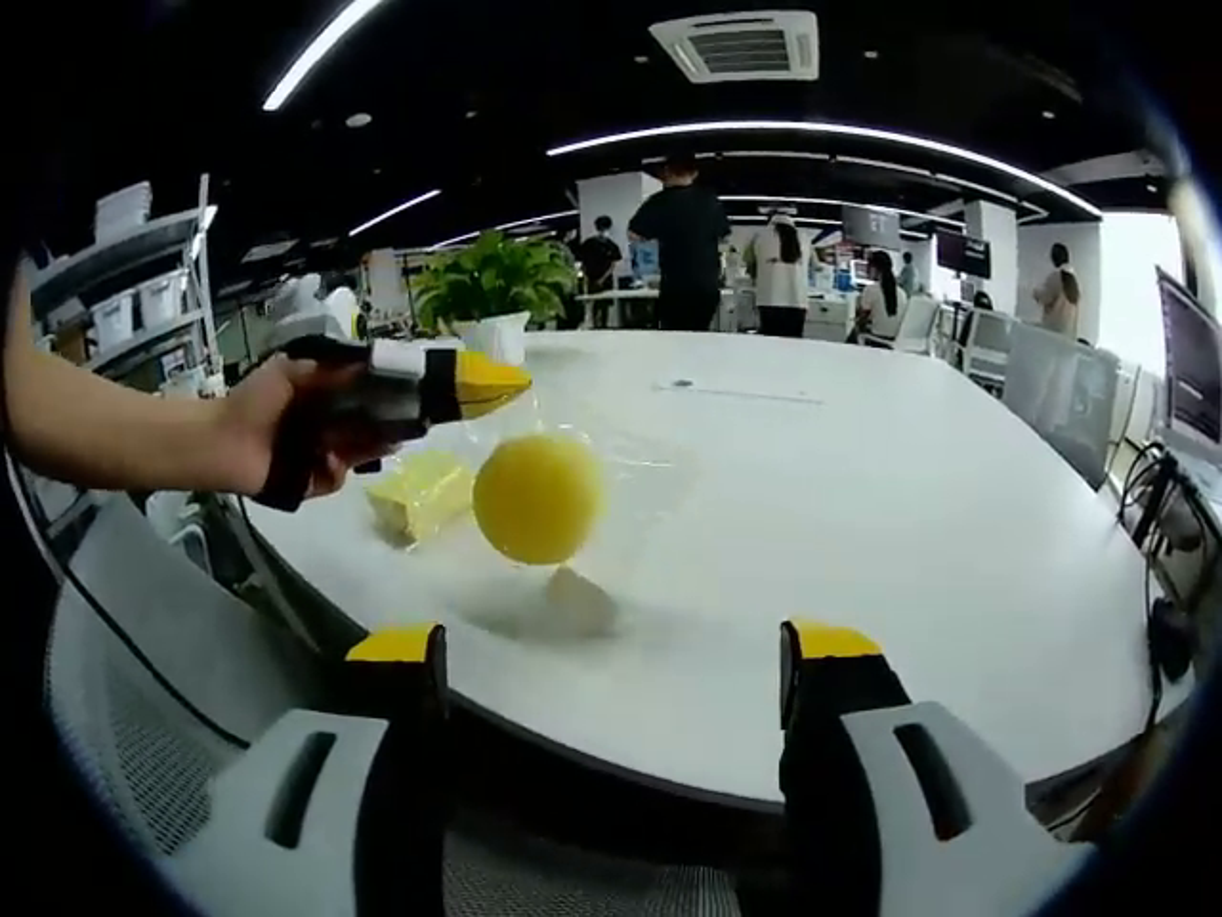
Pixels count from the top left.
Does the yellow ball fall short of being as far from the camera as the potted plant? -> Yes
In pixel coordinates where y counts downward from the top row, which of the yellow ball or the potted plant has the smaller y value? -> The potted plant
